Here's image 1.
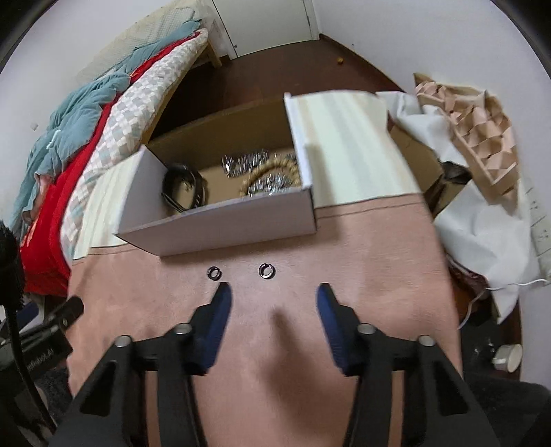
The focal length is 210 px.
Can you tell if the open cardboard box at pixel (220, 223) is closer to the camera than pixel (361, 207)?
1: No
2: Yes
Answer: 2
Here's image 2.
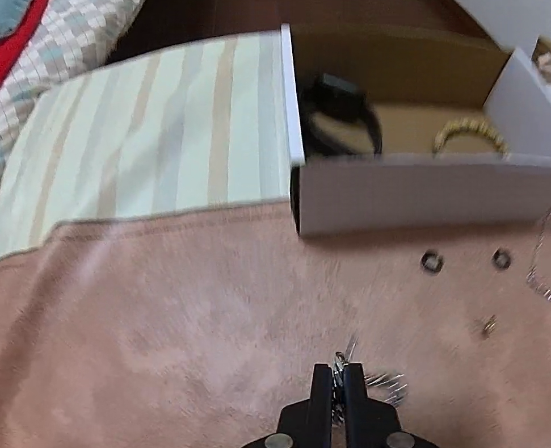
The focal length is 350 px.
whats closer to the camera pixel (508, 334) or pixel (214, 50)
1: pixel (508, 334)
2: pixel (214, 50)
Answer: 1
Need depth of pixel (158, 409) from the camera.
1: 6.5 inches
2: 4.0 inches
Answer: 1
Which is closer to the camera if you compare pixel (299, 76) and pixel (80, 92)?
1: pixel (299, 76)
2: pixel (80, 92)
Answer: 1
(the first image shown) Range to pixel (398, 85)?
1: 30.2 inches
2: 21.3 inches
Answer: 1
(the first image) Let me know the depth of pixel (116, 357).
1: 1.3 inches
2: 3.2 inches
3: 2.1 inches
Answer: 3
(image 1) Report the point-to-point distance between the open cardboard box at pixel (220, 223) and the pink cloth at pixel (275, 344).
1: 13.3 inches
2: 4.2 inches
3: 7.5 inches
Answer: 2
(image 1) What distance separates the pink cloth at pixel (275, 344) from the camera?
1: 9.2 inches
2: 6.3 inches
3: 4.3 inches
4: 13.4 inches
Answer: 2
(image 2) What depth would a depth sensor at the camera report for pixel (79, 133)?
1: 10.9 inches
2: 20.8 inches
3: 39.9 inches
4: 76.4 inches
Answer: 1
